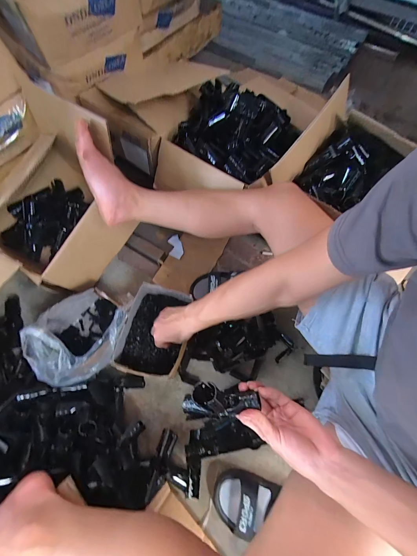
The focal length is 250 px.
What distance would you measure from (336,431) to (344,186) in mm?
537

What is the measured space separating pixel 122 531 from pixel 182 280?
0.547 meters

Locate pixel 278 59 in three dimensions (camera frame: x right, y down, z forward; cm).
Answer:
(34.7, -108.2, 122.6)

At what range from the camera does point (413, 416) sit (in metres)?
0.296

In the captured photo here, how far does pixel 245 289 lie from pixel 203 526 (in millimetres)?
517

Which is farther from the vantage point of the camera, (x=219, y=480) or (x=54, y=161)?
(x=54, y=161)

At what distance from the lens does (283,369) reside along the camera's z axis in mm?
660

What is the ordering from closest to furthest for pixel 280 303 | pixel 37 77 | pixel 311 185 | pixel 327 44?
pixel 280 303 → pixel 311 185 → pixel 37 77 → pixel 327 44

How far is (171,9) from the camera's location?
102.5 centimetres

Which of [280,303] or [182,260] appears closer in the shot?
[280,303]

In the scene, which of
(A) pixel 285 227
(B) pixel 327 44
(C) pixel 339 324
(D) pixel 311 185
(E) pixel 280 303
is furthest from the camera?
(B) pixel 327 44

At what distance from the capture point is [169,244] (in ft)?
2.553

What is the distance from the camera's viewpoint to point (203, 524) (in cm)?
52.2

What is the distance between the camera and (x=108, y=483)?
0.468m

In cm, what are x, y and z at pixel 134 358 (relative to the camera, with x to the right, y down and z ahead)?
(-18.1, 19.8, 60.6)

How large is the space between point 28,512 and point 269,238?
649 mm

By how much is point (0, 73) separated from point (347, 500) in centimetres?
99.6

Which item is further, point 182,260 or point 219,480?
point 182,260

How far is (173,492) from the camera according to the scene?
54.2cm

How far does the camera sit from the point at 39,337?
1.776 feet

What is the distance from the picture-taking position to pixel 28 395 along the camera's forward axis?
20.38 inches

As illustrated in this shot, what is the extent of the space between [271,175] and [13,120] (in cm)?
66.3

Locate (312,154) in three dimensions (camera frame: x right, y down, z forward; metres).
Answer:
(0.277, -0.331, 0.662)
